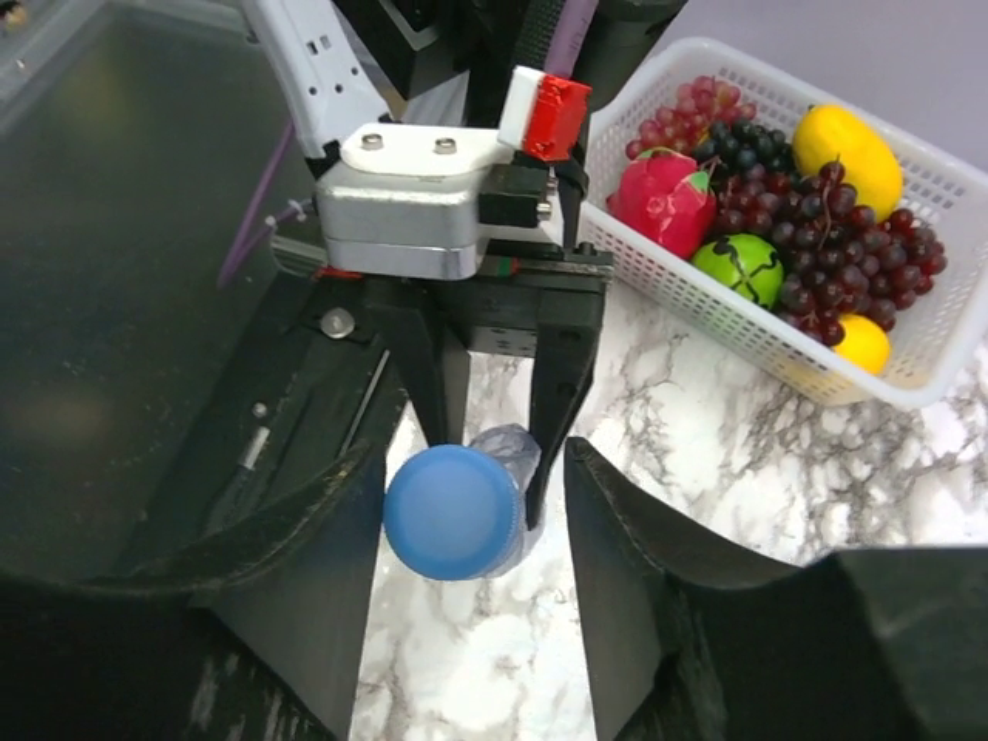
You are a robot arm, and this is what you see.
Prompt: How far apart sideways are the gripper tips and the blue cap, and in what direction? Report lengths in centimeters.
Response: left: 0.5 centimeters

